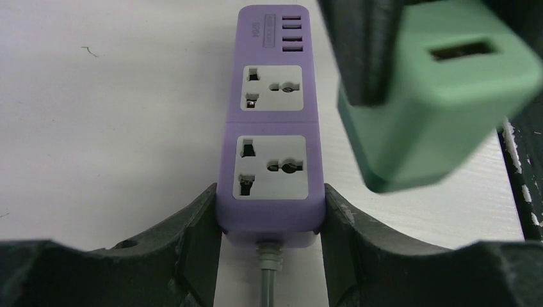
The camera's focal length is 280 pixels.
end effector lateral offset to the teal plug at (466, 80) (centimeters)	right: 3
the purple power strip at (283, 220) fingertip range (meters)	0.04
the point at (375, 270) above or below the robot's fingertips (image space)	below
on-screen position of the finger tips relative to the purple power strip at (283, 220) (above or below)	above
